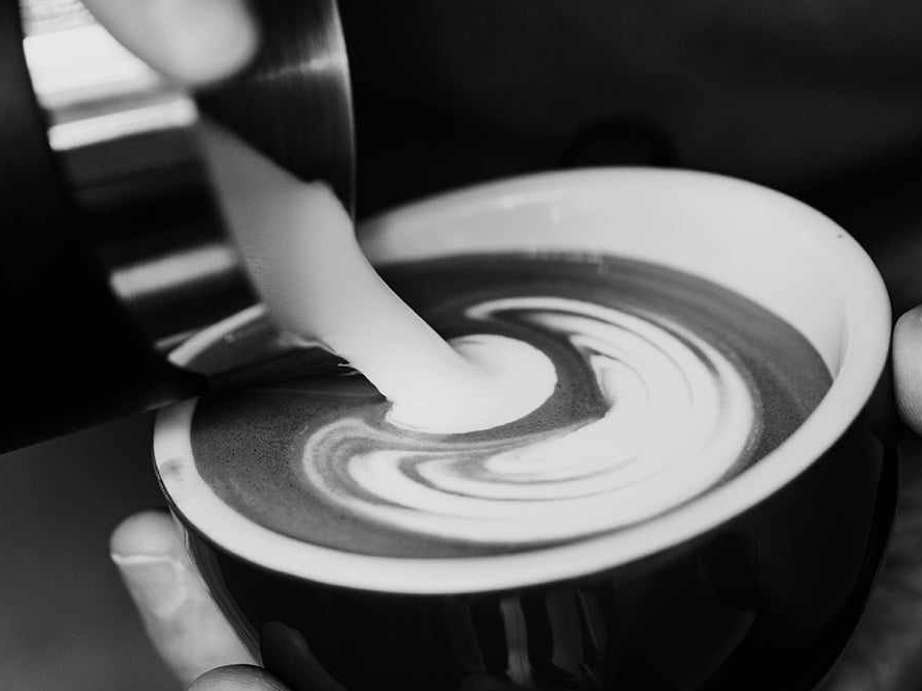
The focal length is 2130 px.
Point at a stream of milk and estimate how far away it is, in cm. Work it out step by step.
Location: (364, 302)
Edge pixels: (202, 131), (507, 422)
Size in pixels = √((507 − 202)² + (422 − 131)²) = 422 px
Real size ≈ 6.4 cm
Distance from the camera = focal length × real size ÷ size in pixels = 2130 × 6.4 ÷ 422 = 32.3 cm
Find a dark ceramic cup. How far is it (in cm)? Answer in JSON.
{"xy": [609, 600], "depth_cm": 27.0}
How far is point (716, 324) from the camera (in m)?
0.352
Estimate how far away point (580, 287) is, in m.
0.374
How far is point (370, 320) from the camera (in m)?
0.322
